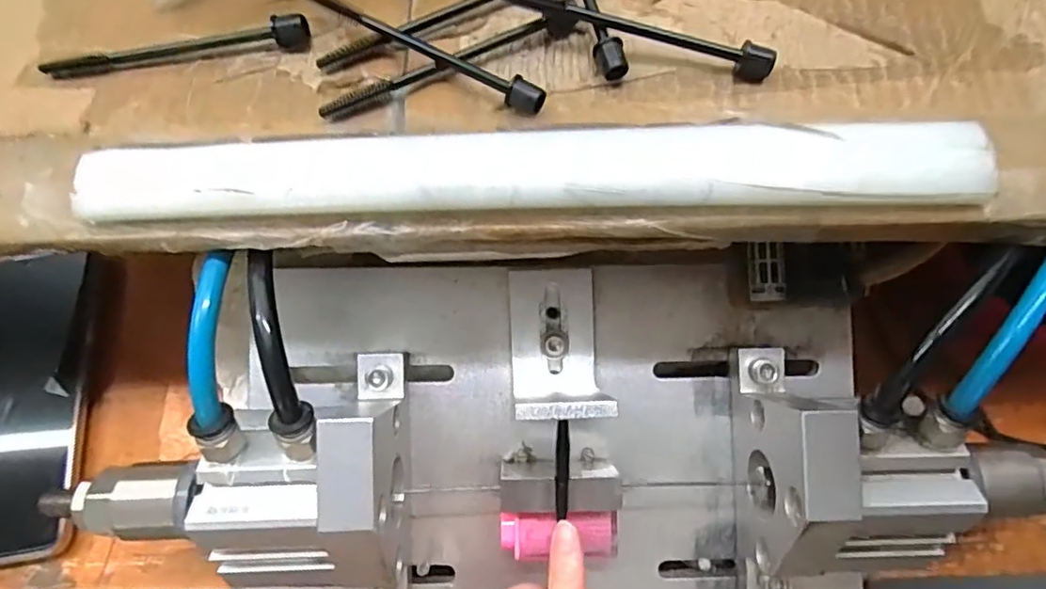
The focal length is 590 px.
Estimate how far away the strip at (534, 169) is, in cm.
18.9
